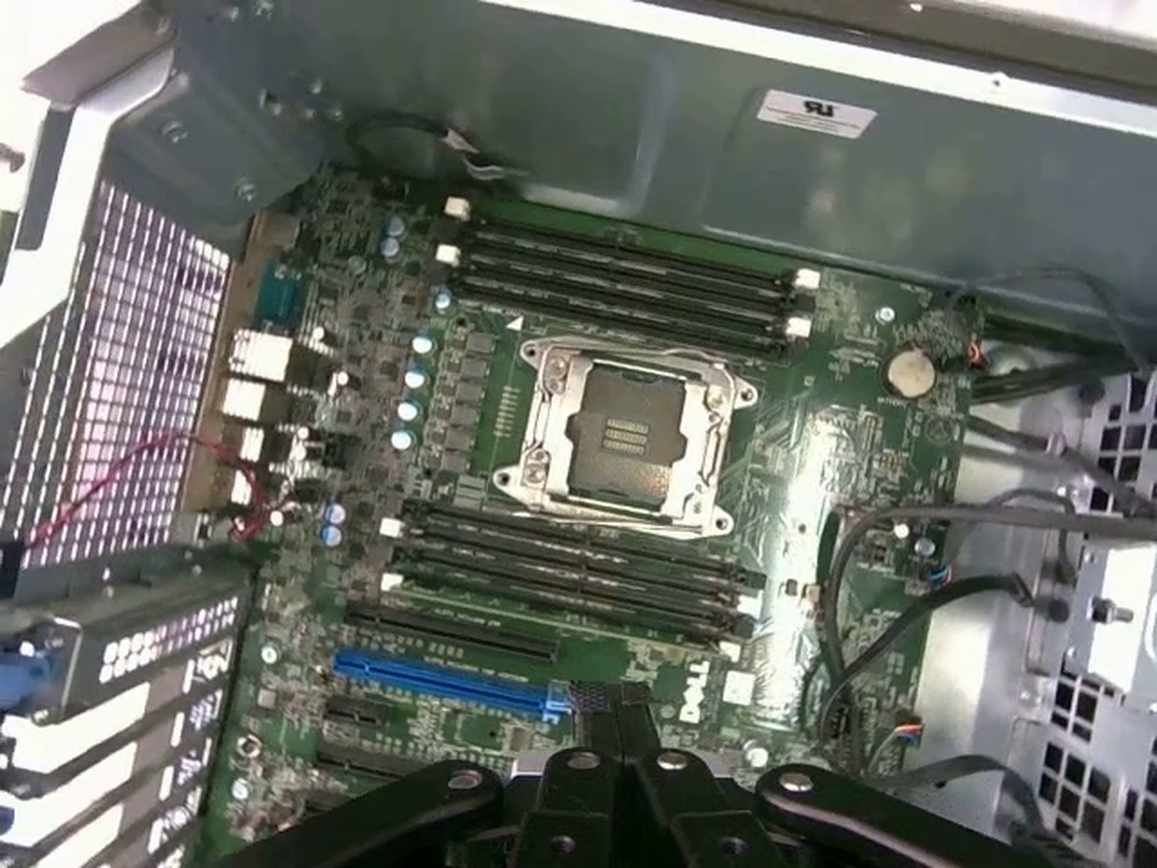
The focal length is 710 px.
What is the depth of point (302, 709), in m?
0.30
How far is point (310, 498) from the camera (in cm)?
29.2
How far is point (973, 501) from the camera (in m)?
0.32
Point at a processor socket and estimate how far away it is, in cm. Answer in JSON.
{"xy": [628, 425], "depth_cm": 30.6}
